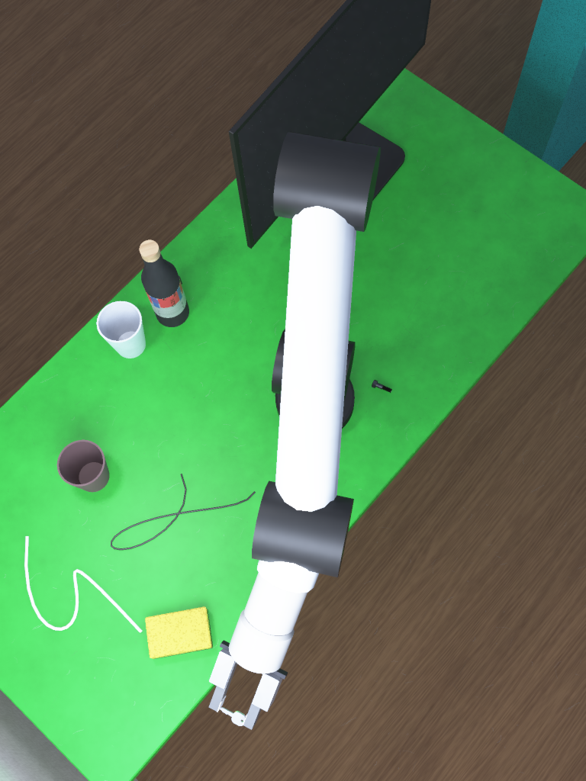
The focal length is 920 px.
For the point at column 53, row 120 versus the monitor at pixel column 327, row 97, closer to the camera is the monitor at pixel column 327, row 97.
The distance separating the monitor at pixel column 327, row 97 and the point at column 161, row 636 is roughly 0.9 m.
The point at column 191, row 557 sits 1.5 m from the camera.
The actual distance between the bottle at pixel column 162, row 287 and the point at column 157, row 650 is close to 0.6 m.
The straight-line distance between the point at column 181, row 299 and the point at column 191, row 557 is 0.4 m.
The cup at pixel column 83, row 466 and the point at column 328, row 43 sit about 0.8 m from each other.
